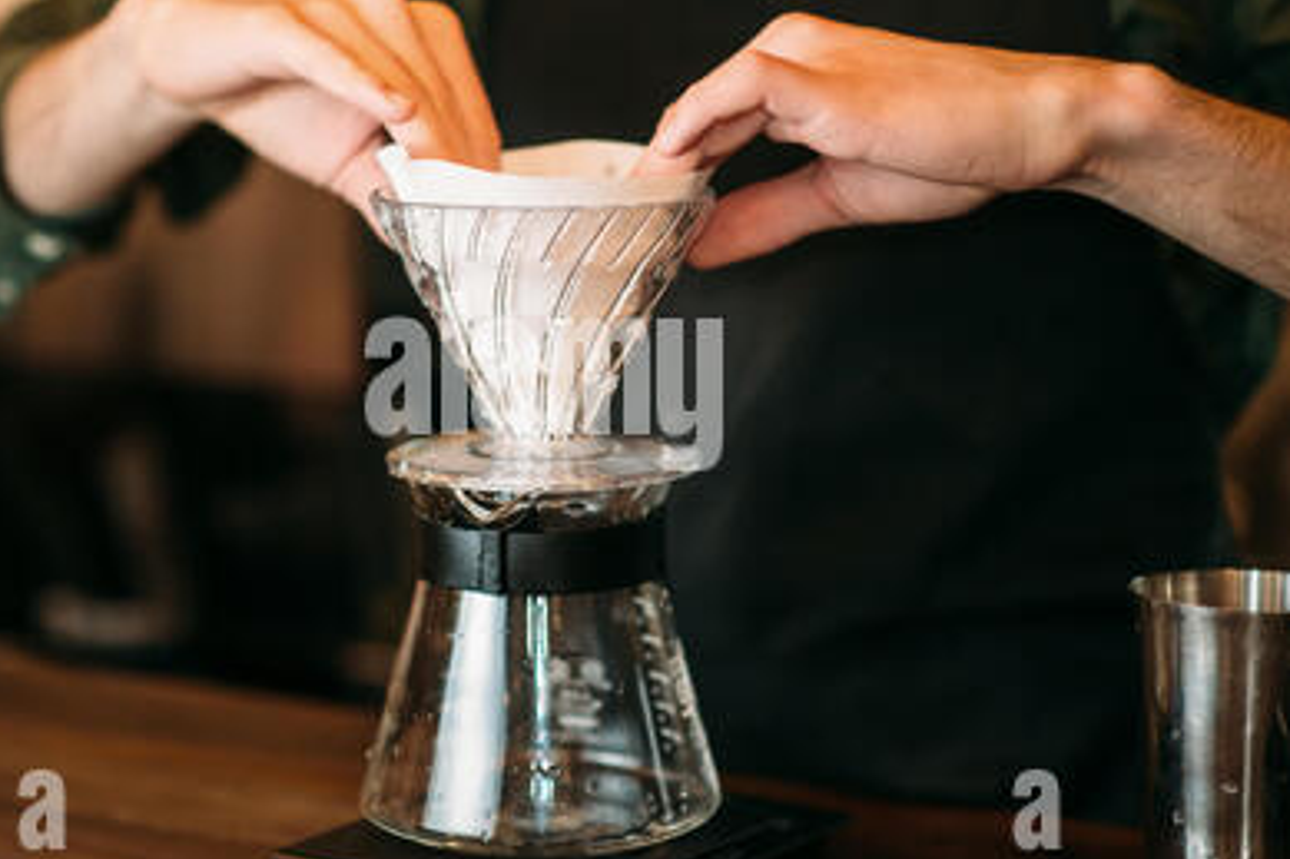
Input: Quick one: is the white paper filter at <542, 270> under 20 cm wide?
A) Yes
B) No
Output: A
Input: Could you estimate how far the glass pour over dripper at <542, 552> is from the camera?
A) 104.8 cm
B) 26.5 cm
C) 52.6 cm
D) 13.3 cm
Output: A
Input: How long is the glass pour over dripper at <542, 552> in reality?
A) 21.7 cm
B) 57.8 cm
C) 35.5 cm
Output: A
